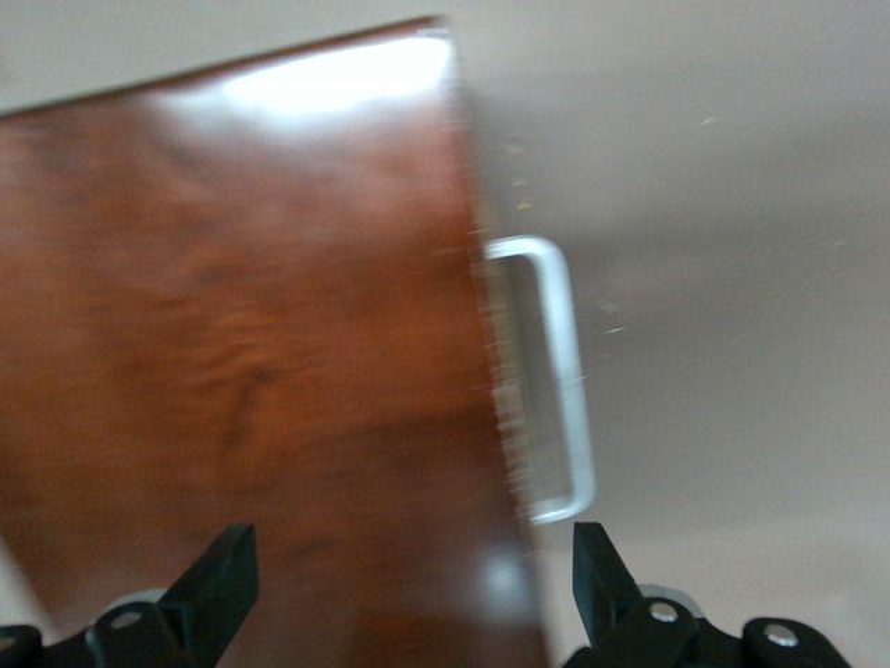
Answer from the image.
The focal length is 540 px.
- the white handle alignment move from the gripper's centerline: right: 9.0cm, up: 9.3cm
- jaw tips to the white handle forward along the approach axis: 26.7cm
